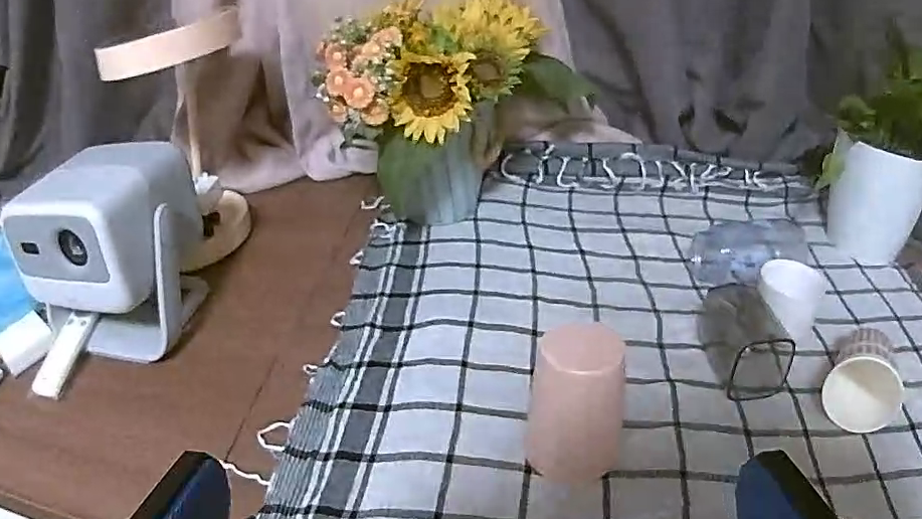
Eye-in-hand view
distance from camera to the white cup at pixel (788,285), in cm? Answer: Estimated at 53.6 centimetres.
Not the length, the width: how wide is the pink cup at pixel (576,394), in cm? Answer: Somewhere near 6.4 centimetres.
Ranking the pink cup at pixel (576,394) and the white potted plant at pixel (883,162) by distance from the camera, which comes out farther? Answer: The white potted plant, it's more distant.
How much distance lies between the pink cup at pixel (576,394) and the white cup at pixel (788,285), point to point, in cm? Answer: 27.7 centimetres or so.
